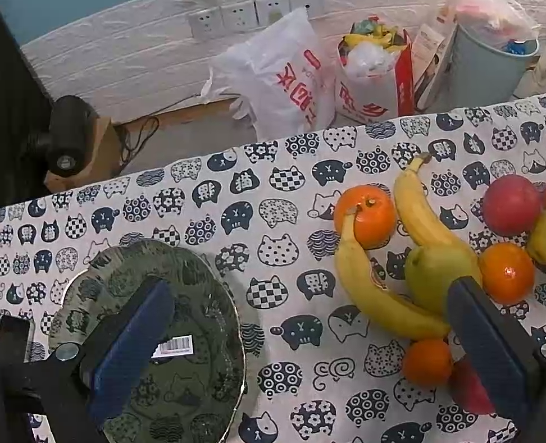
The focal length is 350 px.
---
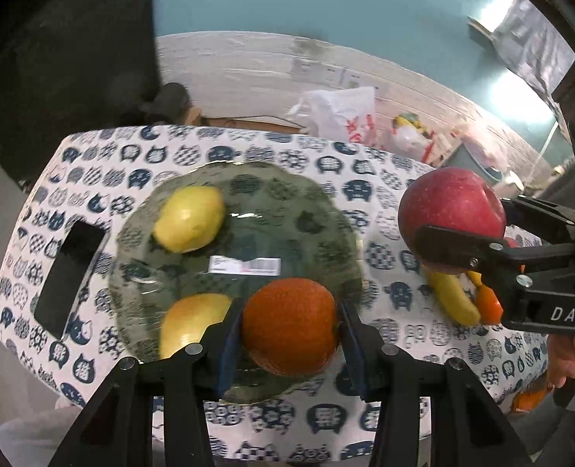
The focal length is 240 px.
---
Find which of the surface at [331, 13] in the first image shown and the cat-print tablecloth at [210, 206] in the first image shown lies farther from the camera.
surface at [331, 13] in the first image shown
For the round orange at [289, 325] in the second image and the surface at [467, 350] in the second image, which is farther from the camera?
surface at [467, 350] in the second image
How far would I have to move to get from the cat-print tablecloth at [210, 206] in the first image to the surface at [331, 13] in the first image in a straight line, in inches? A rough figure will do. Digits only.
26
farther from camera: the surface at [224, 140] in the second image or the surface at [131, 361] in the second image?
surface at [224, 140] in the second image
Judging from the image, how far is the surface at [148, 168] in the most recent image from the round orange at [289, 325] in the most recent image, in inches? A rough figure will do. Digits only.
13
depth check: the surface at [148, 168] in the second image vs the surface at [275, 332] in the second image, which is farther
surface at [148, 168] in the second image
